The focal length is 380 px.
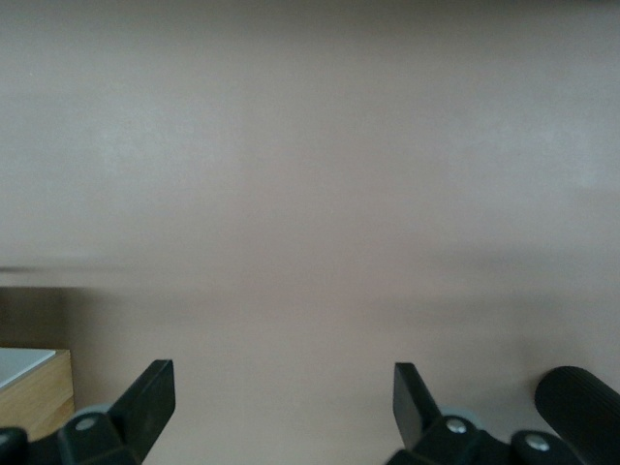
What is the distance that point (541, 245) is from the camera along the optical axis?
1.698 feet

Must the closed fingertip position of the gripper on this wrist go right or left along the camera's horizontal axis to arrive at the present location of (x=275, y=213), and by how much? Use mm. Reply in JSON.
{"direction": "left", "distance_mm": 41}

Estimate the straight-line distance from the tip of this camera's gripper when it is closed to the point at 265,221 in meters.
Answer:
0.374

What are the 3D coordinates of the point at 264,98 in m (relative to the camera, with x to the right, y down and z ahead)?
(-0.064, -0.183, 0.504)

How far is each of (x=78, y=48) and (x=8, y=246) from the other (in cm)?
30.2

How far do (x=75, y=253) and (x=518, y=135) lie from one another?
0.645 m

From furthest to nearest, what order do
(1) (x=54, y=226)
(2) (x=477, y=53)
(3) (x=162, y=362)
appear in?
(1) (x=54, y=226)
(2) (x=477, y=53)
(3) (x=162, y=362)

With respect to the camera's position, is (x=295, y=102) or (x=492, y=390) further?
(x=492, y=390)

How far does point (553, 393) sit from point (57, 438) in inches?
23.46

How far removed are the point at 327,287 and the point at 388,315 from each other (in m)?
0.097

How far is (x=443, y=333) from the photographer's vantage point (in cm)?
53.8

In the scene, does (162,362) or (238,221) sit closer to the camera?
(162,362)

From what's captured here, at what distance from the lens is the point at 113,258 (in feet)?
1.775

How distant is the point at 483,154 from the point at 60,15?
59.9 centimetres

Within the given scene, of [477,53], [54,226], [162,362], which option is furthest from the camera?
[54,226]

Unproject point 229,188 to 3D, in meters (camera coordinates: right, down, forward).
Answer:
(-0.116, -0.063, 0.521)

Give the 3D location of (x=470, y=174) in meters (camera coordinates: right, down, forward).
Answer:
(0.215, -0.080, 0.508)

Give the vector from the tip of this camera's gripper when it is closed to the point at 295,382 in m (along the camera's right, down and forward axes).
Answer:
(-0.014, 0.160, 0.392)

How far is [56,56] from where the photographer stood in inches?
19.91

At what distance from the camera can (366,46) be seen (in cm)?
49.0

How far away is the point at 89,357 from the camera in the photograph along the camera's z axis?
22.18 inches

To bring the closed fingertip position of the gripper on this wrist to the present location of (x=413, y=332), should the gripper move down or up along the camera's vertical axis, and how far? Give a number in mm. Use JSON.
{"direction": "down", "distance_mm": 83}

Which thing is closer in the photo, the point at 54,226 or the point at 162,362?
the point at 162,362

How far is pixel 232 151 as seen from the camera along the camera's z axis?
1.688ft

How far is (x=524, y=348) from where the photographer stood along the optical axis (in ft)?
1.764

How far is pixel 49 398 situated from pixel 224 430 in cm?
25.3

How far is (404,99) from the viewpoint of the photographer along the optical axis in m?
0.498
